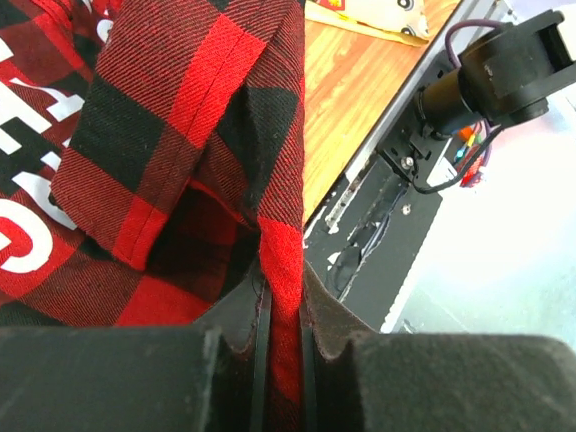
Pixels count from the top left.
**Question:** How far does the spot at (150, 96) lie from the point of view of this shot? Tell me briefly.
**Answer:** About 12.8 centimetres.

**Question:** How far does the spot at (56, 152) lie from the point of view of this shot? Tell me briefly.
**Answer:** About 21.4 centimetres.

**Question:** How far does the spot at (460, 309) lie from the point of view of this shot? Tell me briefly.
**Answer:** About 42.8 centimetres.

